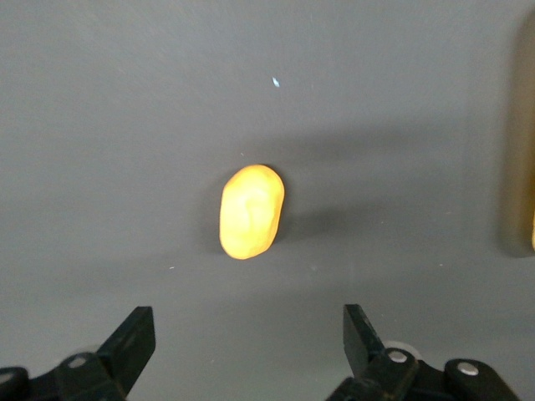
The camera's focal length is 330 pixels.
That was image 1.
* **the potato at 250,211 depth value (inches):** 11
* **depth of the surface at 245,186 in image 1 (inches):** 11
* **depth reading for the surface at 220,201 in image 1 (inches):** 13
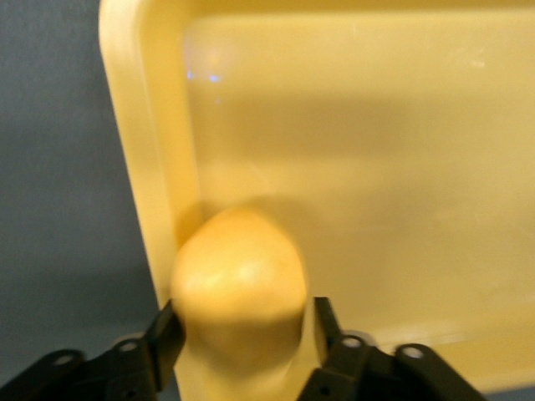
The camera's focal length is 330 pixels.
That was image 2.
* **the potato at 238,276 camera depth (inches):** 5
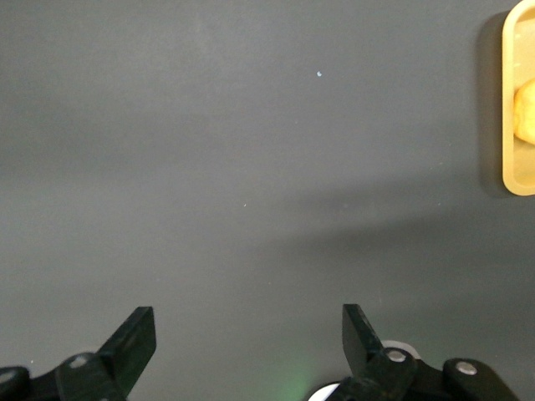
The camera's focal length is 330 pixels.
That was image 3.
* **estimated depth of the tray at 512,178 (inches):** 19
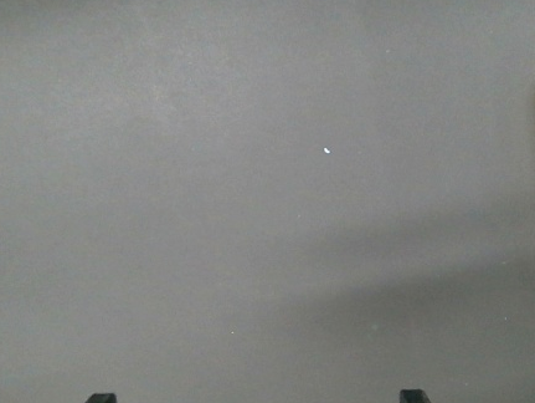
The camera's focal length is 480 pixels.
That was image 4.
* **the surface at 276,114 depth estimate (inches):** 20
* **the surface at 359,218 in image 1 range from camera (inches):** 14
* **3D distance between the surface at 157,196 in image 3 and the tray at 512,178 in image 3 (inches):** 21
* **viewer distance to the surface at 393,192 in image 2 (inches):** 8
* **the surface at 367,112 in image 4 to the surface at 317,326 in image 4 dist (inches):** 9
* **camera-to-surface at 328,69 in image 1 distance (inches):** 12
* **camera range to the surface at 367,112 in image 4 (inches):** 20
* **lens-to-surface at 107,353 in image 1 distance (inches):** 5
